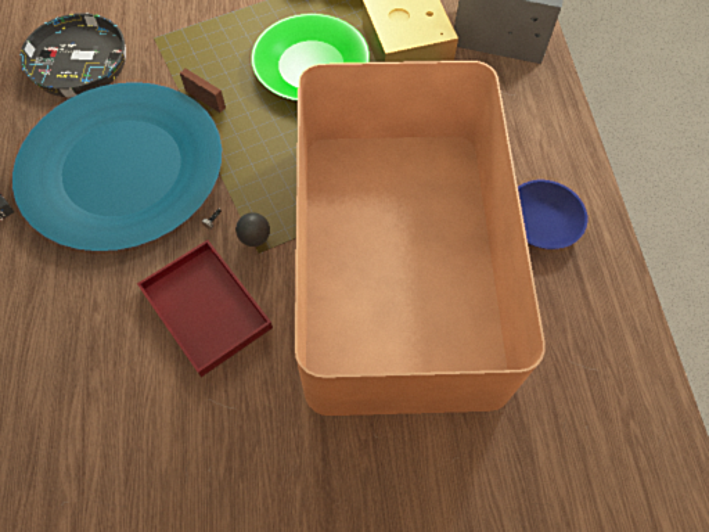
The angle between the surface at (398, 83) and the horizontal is 90 degrees.
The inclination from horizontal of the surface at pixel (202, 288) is 0 degrees.
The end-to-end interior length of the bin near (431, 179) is 14 inches.
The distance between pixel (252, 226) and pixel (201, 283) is 3 inches.
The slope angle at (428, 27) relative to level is 0 degrees.
